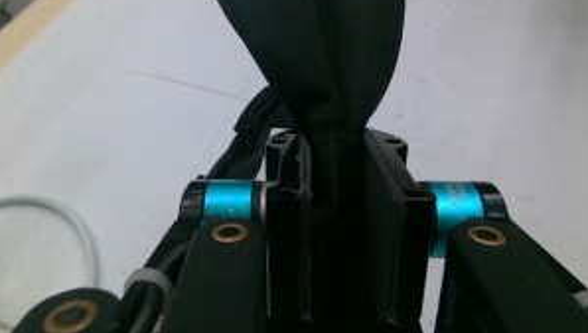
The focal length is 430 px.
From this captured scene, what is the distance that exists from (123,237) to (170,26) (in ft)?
0.582

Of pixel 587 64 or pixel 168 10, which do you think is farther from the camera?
pixel 168 10

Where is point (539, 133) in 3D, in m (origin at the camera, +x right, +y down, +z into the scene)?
(0.139, -0.019, 0.241)

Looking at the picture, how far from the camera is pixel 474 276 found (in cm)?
6.2

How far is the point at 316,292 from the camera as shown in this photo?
82 mm

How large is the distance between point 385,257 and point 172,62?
10.67 inches

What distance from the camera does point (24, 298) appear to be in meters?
0.227

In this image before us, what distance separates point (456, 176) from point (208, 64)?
18.4 centimetres

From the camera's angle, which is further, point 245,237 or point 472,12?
point 472,12

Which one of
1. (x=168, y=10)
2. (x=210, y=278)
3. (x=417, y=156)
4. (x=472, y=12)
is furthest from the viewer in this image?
(x=168, y=10)

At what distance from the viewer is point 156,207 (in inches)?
9.70

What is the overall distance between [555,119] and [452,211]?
0.694 ft

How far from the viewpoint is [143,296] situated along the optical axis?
6.3 cm

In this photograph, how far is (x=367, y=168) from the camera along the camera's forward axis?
0.287ft

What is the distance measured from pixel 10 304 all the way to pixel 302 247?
22.0 cm

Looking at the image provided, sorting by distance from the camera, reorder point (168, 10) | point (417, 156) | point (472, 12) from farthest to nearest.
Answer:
1. point (168, 10)
2. point (472, 12)
3. point (417, 156)

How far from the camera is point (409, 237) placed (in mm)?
74

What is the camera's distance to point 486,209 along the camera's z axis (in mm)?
78

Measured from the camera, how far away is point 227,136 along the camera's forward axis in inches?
10.53

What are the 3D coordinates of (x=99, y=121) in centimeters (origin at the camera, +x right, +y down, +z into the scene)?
(-13.2, -3.1, 28.9)

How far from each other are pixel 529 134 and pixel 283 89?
0.681 feet

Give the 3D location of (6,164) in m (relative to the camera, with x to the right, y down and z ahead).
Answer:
(-0.189, -0.001, 0.278)

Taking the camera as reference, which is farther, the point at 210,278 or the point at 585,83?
the point at 585,83
